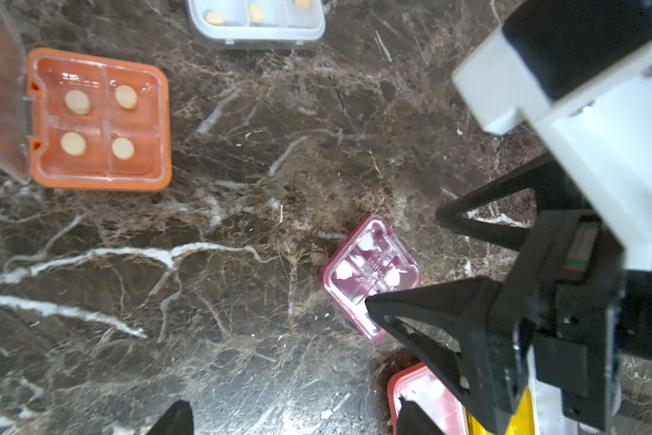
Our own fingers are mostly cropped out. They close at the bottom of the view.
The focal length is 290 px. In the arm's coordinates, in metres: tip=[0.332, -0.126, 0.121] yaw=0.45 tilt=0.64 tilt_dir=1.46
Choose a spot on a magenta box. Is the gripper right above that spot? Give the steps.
Magenta box: at (372, 265)
Spot straight below the gripper: (233, 341)
Error right in the image ≈ 0.104 m
Error up in the image ≈ 0.048 m
Image right, in the arm's axes = (cos(yaw), sin(yaw)) = (cos(0.45), sin(0.45)) = (0.900, 0.435)
Image up, in the arm's axes = (-sin(yaw), cos(yaw)) = (-0.435, 0.900)
Move = error right × image right + error up × image up = 0.104 × (0.900, 0.435) + 0.048 × (-0.435, 0.900) = (0.073, 0.088) m
Goal = tip + move = (0.332, -0.126) + (0.073, 0.088) = (0.405, -0.038) m
Distance to move = √(0.073² + 0.088²) = 0.114 m
Lined up (within 0.02 m)? 0.114 ≥ 0.02, so no
